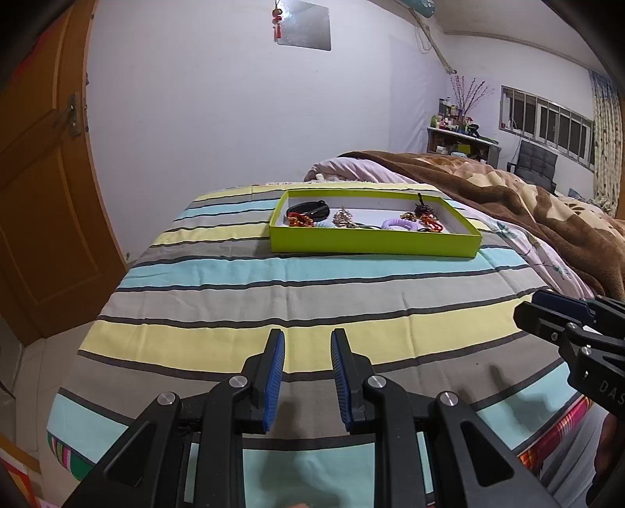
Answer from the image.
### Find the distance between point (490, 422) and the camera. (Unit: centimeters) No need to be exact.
I'd say 11 centimeters.

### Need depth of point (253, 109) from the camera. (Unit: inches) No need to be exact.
About 43 inches.

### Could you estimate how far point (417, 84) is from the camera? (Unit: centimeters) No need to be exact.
It's about 159 centimeters away.

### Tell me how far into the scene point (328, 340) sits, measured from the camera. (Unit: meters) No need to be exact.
Around 0.19 meters.

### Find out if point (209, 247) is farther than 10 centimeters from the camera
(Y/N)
Y

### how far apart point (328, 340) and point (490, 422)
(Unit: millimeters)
My estimate is 146 millimeters.

